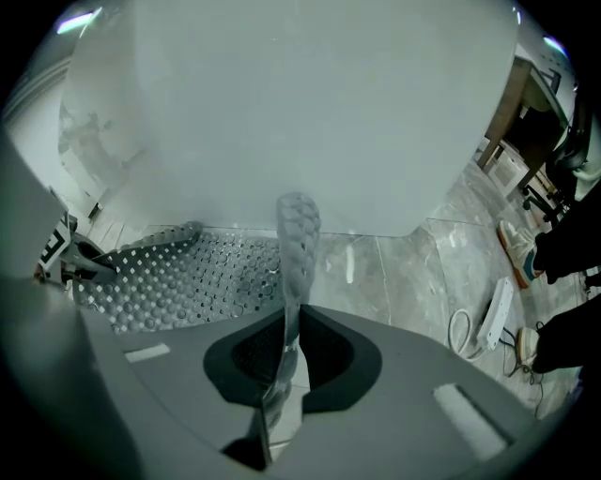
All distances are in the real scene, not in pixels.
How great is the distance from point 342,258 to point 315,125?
0.250m

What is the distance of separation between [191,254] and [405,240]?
0.578 metres

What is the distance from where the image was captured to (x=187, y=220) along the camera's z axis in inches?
15.00

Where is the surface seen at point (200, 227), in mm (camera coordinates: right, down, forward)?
(-319, -33, 398)

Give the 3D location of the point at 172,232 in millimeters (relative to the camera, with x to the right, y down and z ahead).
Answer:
(-374, -16, 332)

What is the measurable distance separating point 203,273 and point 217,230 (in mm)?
131

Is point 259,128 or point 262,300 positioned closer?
point 259,128

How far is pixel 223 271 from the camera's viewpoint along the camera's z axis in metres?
0.313

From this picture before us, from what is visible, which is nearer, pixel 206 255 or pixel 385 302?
pixel 385 302

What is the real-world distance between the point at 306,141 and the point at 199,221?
384mm

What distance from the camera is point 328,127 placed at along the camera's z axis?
0.138 m

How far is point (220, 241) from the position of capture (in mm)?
360

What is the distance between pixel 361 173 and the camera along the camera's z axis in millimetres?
188

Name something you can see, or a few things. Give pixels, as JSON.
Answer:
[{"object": "white bathtub", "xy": [281, 103]}]

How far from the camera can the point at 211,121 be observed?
13.3cm

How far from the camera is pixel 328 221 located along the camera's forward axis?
0.302 m

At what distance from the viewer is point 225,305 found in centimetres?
27.4

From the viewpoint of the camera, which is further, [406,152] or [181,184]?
[181,184]
